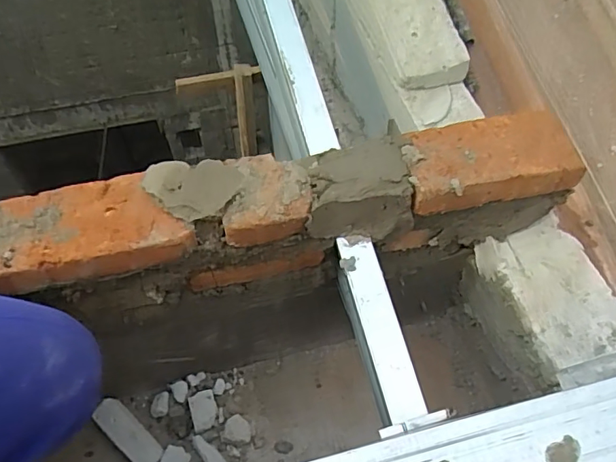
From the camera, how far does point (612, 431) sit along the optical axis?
40.6cm

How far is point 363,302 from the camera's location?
0.477 meters

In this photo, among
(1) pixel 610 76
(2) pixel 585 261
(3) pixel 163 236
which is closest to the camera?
(3) pixel 163 236

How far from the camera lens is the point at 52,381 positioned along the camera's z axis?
1.240ft

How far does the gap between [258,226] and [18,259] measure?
0.210 meters

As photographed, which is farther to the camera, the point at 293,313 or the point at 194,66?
the point at 194,66

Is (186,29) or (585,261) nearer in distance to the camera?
(585,261)

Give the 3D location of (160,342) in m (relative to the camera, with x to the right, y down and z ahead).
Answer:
(-0.164, 0.124, 0.555)

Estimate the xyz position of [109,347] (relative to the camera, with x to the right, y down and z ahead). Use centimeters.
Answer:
(-21.4, 12.6, 53.7)

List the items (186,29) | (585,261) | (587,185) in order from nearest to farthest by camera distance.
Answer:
(585,261)
(587,185)
(186,29)

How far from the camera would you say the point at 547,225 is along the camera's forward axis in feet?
1.848

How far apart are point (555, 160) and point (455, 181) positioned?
0.113m

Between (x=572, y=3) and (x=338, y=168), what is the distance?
95.7cm

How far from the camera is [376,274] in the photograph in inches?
19.17

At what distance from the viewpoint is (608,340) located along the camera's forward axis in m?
0.478

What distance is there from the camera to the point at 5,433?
14.30 inches

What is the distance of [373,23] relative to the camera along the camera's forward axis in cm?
76.8

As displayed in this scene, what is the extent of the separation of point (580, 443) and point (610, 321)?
142mm

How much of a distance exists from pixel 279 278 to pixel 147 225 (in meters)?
0.152

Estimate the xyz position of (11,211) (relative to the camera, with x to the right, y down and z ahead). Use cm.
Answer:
(-27.5, -1.8, 46.3)

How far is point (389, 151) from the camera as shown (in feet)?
1.650

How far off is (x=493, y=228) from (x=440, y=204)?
9.2cm

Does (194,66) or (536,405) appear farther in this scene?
(194,66)
